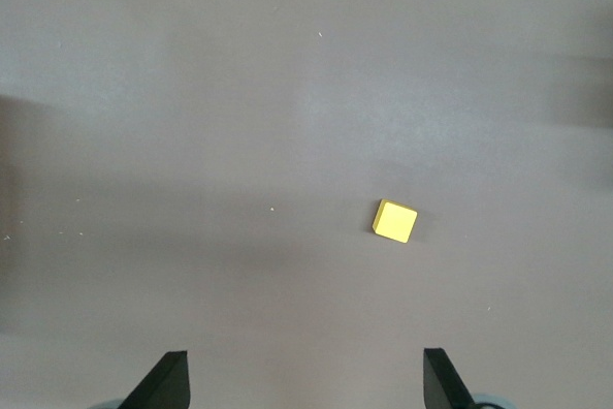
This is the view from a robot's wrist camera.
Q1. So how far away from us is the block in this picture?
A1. roughly 59.3 cm

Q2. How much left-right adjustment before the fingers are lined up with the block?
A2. right: 10.8 cm

